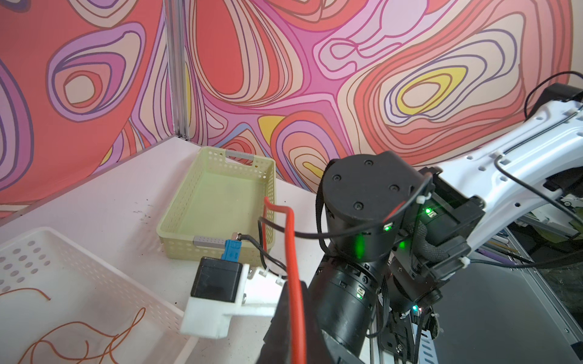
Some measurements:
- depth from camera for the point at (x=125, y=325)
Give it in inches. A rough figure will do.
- 12 inches.
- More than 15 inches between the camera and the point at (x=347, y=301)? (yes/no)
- No.
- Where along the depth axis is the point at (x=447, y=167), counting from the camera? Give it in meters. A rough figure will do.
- 0.23 meters.
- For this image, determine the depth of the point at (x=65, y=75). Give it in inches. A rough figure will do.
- 17 inches.
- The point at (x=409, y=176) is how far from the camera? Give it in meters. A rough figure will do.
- 0.15 meters.
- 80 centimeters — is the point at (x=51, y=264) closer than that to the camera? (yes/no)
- Yes.
